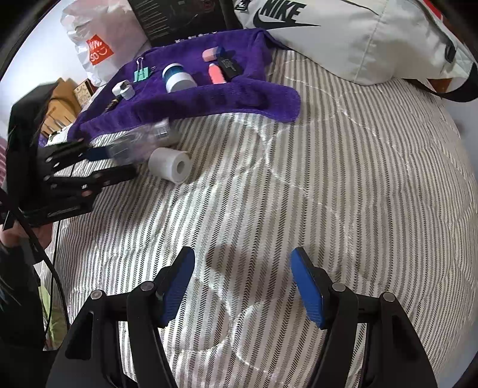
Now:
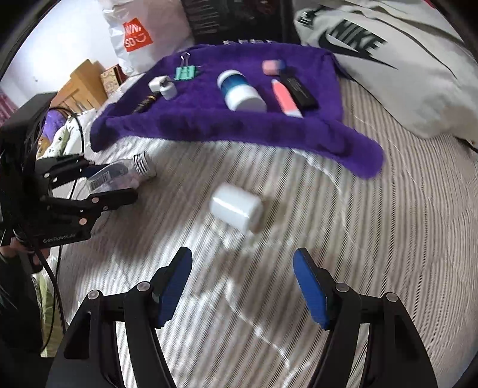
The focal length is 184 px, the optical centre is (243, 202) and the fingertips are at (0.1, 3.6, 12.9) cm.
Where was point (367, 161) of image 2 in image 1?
[285, 106]
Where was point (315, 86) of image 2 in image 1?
[246, 61]
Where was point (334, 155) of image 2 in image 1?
[255, 109]
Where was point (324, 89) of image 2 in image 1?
[250, 60]
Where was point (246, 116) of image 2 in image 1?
[177, 94]
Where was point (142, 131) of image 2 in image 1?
[108, 128]
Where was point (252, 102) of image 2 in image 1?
[184, 84]
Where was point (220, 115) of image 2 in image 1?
[159, 98]
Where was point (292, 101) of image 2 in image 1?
[221, 76]
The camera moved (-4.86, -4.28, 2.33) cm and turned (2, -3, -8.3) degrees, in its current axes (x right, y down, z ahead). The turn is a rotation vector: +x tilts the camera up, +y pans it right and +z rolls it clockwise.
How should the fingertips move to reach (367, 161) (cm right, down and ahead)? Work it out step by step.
Match in image 1: (285, 106)
Lens distortion: too large to triangulate
Estimated depth: about 12.9 cm
Right of the camera: about 10.8 cm
Down from the camera: about -3.6 cm
From the fingertips = (right, down, depth) - fingertips = (10.8, -3.6, 12.9) - (0.1, 3.6, 12.9) = (10.7, -7.2, 0.0) cm
If I closed now, would that point be between the fingertips? no
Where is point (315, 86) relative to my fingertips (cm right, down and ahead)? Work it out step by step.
Match in image 1: (246, 61)
Lens distortion: too large to triangulate
Estimated depth: about 19.6 cm
Right of the camera: about 9.6 cm
Down from the camera: about -15.5 cm
From the fingertips = (right, down, depth) - fingertips = (9.6, -15.5, 19.6) - (0.1, 3.6, 12.9) = (9.5, -19.1, 6.7) cm
If I closed now, would that point be between the fingertips? no
